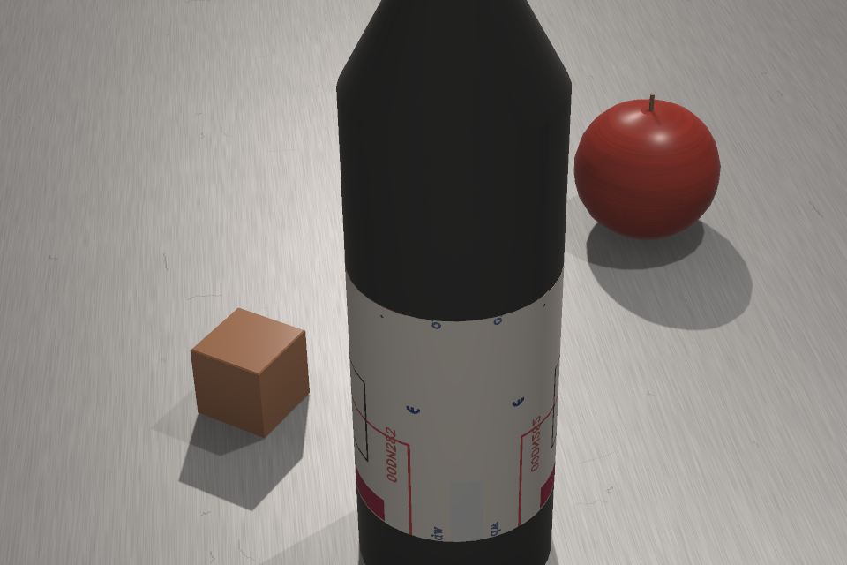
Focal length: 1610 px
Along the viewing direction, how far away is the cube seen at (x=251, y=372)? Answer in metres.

Around 0.770 meters.

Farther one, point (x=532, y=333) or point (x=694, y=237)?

Point (x=694, y=237) is farther.

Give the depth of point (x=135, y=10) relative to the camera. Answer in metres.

I'd say 1.192 meters.

